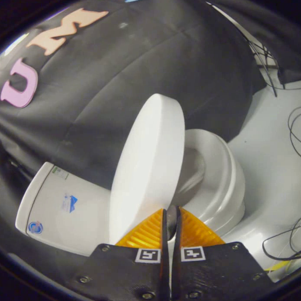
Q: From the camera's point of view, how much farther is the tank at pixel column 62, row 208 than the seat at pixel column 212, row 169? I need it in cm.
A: 6.8 centimetres
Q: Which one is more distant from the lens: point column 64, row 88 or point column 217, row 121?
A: Point column 217, row 121
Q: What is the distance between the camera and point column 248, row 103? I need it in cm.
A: 64.5 centimetres
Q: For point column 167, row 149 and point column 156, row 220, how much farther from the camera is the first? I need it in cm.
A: 2.6 centimetres
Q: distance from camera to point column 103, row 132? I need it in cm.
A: 64.7 centimetres
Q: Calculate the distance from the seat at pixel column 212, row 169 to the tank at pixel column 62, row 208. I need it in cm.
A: 43.2 centimetres
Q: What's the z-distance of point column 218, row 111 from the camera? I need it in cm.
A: 62.3 centimetres
